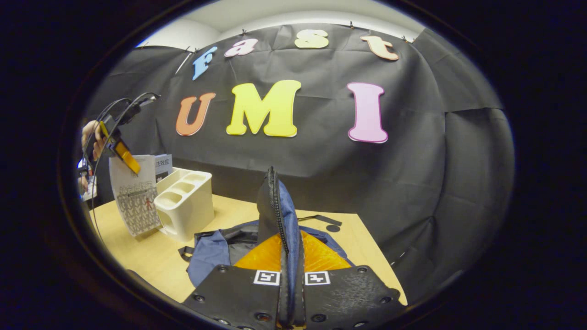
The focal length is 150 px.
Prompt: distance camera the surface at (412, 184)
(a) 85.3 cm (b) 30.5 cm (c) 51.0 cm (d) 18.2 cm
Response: (c)

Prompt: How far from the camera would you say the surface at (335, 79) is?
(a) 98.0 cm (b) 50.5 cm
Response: (b)

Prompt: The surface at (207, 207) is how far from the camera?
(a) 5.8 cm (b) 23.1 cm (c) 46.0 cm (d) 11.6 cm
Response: (c)

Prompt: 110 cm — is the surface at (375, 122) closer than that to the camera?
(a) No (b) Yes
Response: (b)

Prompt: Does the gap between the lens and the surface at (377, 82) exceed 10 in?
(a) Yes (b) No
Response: (a)

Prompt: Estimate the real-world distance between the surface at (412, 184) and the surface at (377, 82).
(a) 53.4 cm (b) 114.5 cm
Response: (a)

